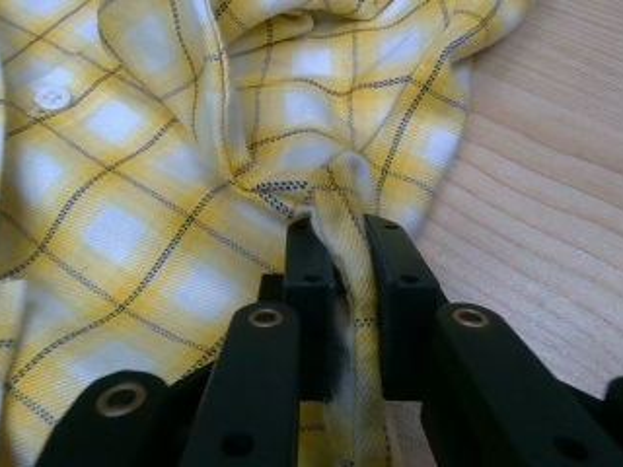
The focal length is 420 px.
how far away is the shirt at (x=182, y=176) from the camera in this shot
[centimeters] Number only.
10.8
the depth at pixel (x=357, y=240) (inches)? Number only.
3.4
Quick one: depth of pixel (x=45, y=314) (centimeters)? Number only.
9.1
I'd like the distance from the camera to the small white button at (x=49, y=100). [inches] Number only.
4.9
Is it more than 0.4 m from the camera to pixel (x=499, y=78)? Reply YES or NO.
NO.
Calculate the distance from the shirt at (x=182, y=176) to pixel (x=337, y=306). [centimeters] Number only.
5.5
